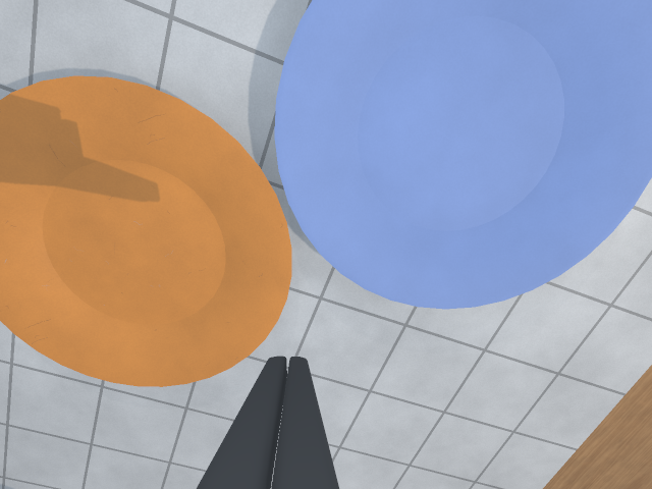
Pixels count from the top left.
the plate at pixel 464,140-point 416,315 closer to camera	plate at pixel 464,140
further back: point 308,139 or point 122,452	point 122,452
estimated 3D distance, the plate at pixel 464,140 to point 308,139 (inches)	3.0
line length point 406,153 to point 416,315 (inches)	3.9
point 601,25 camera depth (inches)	6.1
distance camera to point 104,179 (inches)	7.3
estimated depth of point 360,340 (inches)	9.0
